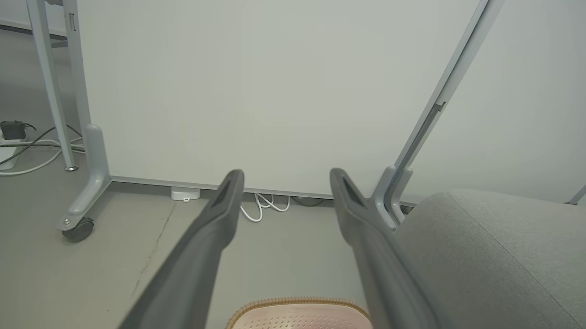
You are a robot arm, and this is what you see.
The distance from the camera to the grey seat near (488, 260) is forty-three centimetres.
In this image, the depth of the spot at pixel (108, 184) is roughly seventy centimetres.
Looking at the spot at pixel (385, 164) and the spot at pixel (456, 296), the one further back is the spot at pixel (385, 164).
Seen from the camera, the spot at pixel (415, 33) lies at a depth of sixty-one centimetres.
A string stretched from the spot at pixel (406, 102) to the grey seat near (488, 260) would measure forty-nine centimetres.
